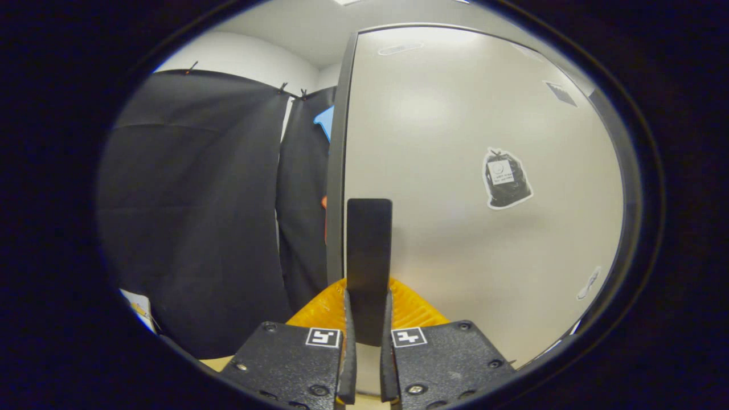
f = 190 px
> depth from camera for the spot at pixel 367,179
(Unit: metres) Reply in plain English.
The z-distance from the camera to the spot at pixel 367,179 is 0.158 m.
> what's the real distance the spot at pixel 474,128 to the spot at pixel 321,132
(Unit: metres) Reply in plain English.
The direct distance between the spot at pixel 474,128 and the spot at pixel 321,132 works out to 0.870 m.
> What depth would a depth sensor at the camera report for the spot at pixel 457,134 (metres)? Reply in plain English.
Along the camera's viewing axis, the spot at pixel 457,134 is 0.124 m out.
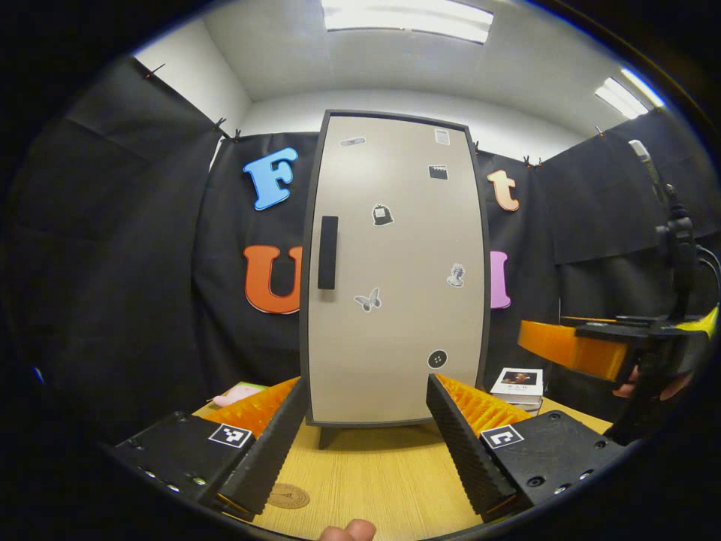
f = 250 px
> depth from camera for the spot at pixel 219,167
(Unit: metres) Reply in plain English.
The z-distance from the camera to the spot at pixel 219,167 is 0.915 m.
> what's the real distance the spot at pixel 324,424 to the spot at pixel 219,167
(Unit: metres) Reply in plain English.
The direct distance between the spot at pixel 324,424 and the spot at pixel 219,167 works out to 1.214 m.
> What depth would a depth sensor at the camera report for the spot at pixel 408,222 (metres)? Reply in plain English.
Along the camera's viewing axis, the spot at pixel 408,222 is 0.458 m out.
